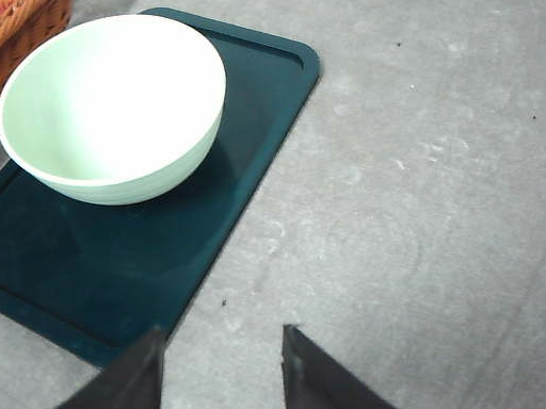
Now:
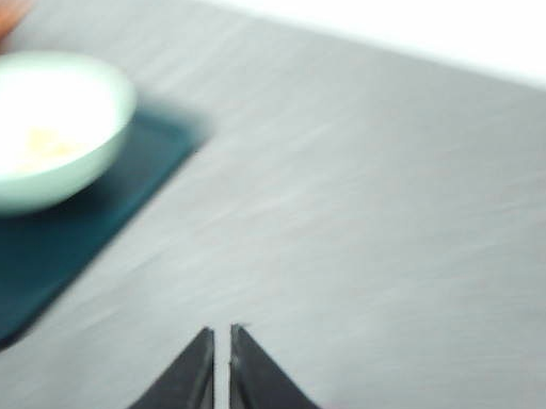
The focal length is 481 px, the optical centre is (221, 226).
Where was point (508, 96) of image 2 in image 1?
out of view
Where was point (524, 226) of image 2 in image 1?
out of view
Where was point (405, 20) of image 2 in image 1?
out of view
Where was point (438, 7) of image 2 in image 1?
out of view
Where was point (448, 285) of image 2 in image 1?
out of view
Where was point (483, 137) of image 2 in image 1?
out of view
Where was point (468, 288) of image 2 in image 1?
out of view
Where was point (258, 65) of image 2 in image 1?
out of view
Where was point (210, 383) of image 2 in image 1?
on the gripper
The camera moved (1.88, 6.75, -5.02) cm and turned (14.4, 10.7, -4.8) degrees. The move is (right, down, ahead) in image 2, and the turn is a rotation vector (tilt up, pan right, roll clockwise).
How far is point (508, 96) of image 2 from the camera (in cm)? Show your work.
In image 1: out of view, so can't triangulate
Estimated depth ≈ 53.0 cm
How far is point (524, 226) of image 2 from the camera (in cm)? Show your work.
In image 1: out of view, so can't triangulate
Estimated depth ≈ 38.4 cm
